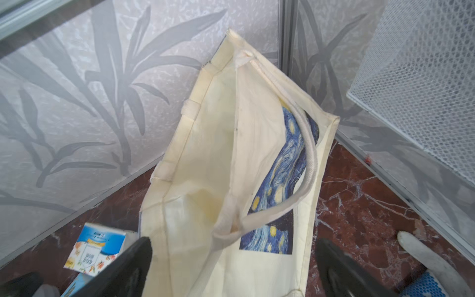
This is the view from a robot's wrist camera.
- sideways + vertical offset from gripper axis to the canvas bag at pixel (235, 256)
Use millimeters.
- 2 mm right, 87 mm down
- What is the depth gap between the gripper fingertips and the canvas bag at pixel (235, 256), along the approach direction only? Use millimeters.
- 49 mm
